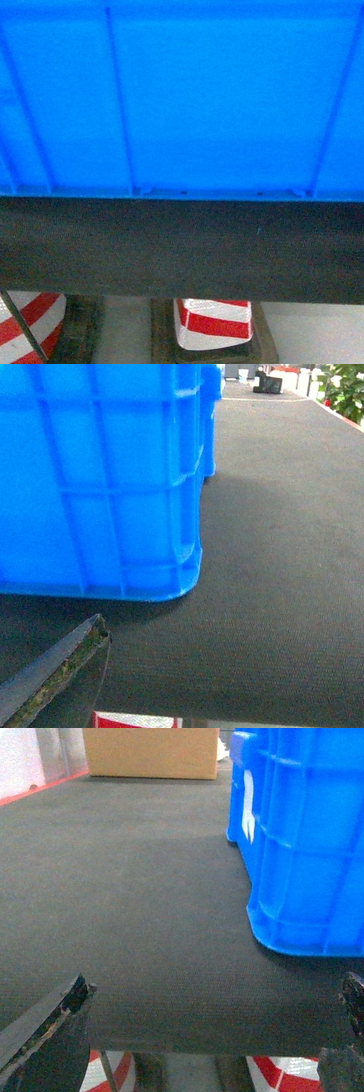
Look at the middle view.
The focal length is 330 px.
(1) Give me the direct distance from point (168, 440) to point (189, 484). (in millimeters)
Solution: About 43mm
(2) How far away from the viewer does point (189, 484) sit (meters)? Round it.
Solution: About 0.22m
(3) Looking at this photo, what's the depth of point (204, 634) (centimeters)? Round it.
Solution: About 22cm
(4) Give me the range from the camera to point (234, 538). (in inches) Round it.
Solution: About 13in
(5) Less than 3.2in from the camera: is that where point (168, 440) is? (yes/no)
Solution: No
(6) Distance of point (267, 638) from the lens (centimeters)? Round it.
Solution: About 22cm
